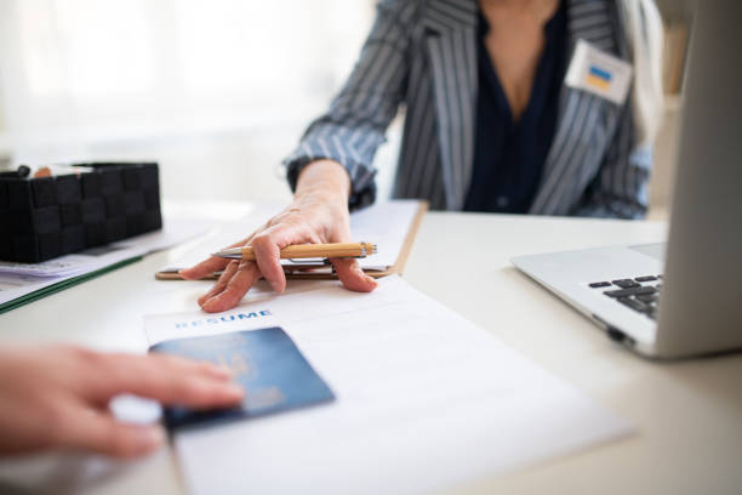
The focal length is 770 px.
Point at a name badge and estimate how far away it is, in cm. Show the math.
Position in the image: (599, 73)
Edge pixels: (572, 58), (628, 89)
Span in pixels = sqrt((628 - 572)^2 + (89 - 58)^2) = 64 px
Real span ≈ 8.6 cm
Distance = focal length * real span / span in pixels = 770 * 8.6 / 64 = 103.5 cm
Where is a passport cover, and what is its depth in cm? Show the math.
Position in the image: (254, 373)
Edge pixels: (152, 351), (329, 387)
Span in pixels = sqrt((329 - 152)^2 + (387 - 351)^2) = 181 px
Real span ≈ 11.3 cm
Distance = focal length * real span / span in pixels = 770 * 11.3 / 181 = 48.1 cm
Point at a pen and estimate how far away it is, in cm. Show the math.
Position in the image: (307, 251)
Edge pixels: (211, 255), (375, 249)
Span in pixels = sqrt((375 - 211)^2 + (255 - 249)^2) = 164 px
Real span ≈ 13.4 cm
Distance = focal length * real span / span in pixels = 770 * 13.4 / 164 = 62.9 cm
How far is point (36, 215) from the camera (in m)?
0.680
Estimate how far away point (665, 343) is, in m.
0.488
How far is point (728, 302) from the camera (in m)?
0.484
